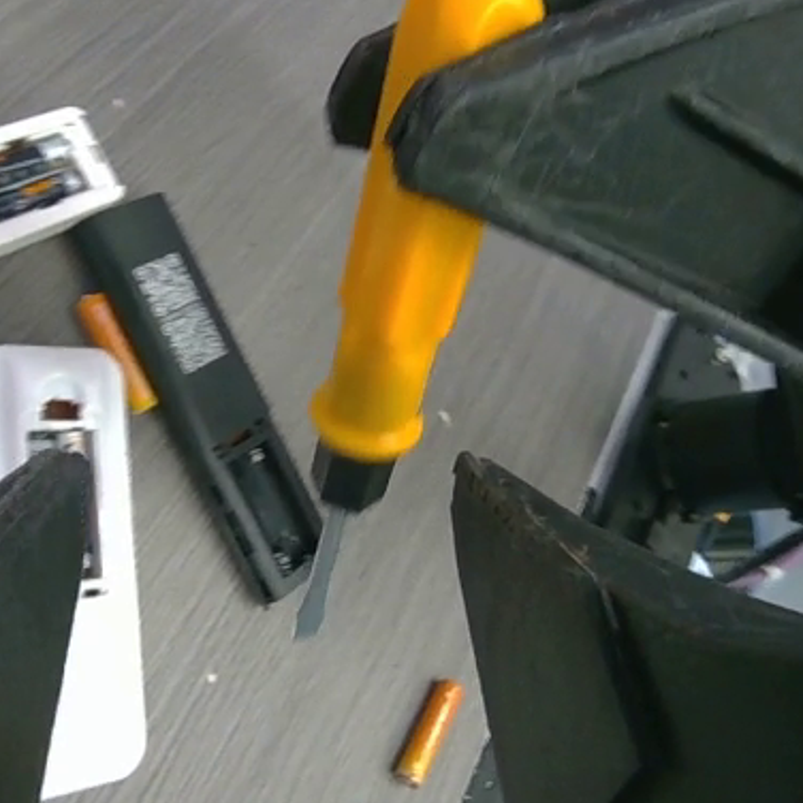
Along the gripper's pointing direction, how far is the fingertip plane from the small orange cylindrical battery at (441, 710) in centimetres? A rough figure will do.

The axial distance from the jaws to the small orange cylindrical battery at (441, 710) is 3 cm.

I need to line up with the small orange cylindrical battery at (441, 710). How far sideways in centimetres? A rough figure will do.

The off-center distance of the small orange cylindrical battery at (441, 710) from the gripper centerline is 6 cm right.

